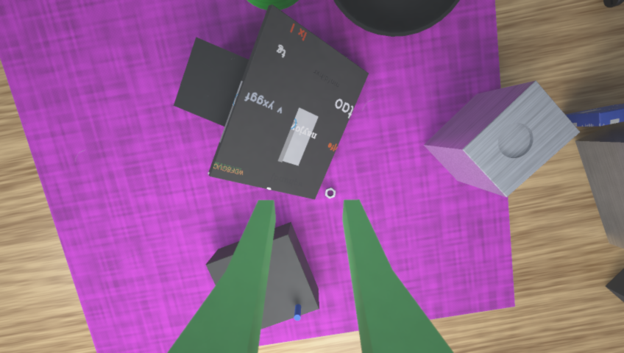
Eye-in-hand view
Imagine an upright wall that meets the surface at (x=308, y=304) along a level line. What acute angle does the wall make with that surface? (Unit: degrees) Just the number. 90
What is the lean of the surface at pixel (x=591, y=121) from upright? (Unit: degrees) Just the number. 0
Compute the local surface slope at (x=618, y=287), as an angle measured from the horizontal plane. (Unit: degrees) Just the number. 90
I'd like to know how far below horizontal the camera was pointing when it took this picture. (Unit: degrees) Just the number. 81
